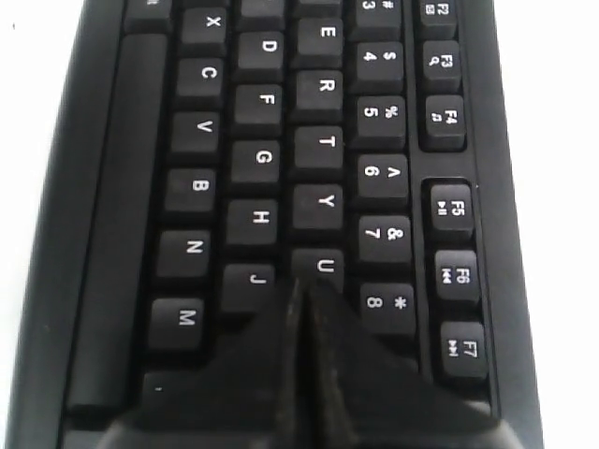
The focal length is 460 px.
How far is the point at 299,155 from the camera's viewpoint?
138 mm

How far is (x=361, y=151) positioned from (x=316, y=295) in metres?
0.054

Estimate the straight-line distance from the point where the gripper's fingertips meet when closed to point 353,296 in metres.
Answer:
0.017

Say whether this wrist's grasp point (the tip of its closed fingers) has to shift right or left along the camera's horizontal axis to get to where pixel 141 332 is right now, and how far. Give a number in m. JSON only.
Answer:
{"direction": "left", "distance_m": 0.045}

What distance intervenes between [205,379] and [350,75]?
10.6cm

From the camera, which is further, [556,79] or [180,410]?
[556,79]

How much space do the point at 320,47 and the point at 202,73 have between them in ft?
0.127

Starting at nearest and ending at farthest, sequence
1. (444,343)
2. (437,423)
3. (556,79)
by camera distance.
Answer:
(437,423) < (444,343) < (556,79)

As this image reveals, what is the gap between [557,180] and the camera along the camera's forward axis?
0.158m

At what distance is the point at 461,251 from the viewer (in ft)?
0.418

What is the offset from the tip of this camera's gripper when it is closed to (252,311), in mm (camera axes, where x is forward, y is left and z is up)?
(6, 14, 5)

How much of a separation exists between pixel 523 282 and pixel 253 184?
81 mm

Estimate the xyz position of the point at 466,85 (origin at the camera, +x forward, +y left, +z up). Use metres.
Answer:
(0.145, -0.052, 0.037)

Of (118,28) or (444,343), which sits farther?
(118,28)

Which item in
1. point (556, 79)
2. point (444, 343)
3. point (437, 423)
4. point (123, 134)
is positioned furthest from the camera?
point (556, 79)

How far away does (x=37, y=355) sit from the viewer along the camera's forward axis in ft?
0.424

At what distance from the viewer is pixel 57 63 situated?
0.173 m

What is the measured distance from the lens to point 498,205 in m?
0.134

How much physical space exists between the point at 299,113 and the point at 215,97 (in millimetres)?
27

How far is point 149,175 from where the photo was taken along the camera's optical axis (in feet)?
0.457

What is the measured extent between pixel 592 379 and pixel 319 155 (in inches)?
4.22

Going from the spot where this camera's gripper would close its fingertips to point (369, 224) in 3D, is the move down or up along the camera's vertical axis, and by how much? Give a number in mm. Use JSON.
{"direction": "up", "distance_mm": 28}

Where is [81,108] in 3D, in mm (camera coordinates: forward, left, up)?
(151, 70, 31)

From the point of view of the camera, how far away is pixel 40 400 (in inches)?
4.92

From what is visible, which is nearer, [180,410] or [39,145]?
[180,410]

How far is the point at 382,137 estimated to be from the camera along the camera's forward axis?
0.454ft

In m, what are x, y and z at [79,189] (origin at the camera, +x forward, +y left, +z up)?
(0.142, 0.067, 0.005)
